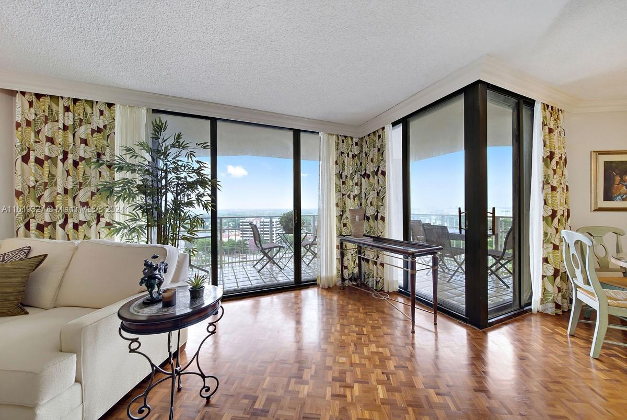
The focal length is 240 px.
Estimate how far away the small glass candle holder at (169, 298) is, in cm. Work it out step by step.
Endpoints: (168, 288), (168, 307)
Physical span: about 10.6 cm
Span in the image = 307 - 288 = 19 px
Depth = focal length * physical span / span in the image = 240 * 10.6 / 19 = 133.9 cm
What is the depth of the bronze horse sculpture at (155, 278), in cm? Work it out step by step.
Endpoints: (158, 254), (147, 301)
Physical span: about 27.3 cm
Span in the image = sqrt((158 - 147)^2 + (301 - 254)^2) = 48 px
Depth = focal length * physical span / span in the image = 240 * 27.3 / 48 = 136.5 cm
